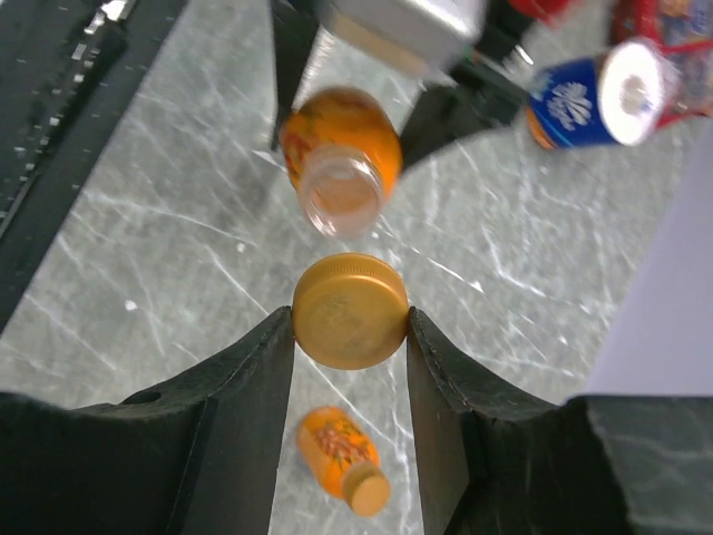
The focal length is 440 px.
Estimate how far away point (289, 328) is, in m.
0.122
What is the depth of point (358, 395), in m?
0.499
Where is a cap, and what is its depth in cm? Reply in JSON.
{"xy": [350, 301], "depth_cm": 13.7}
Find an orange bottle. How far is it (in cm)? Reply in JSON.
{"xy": [340, 454], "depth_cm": 40.7}
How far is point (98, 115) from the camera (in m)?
0.351
